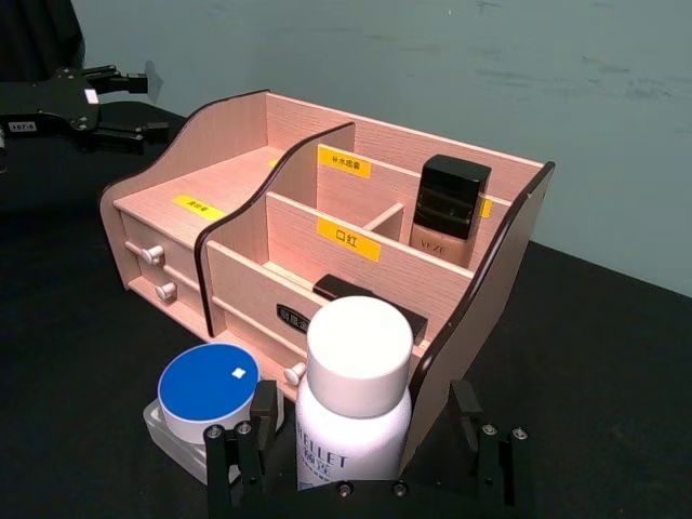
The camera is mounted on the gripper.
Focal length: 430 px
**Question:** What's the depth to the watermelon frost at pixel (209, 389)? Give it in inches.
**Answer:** 8.8

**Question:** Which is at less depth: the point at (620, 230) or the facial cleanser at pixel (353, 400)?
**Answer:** facial cleanser at pixel (353, 400)

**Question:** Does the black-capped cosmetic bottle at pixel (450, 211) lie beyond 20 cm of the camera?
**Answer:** yep

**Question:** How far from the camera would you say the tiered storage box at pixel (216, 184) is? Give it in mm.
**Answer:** 362

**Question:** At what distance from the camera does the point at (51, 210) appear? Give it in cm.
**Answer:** 47.4

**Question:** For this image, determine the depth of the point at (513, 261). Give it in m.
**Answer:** 0.293

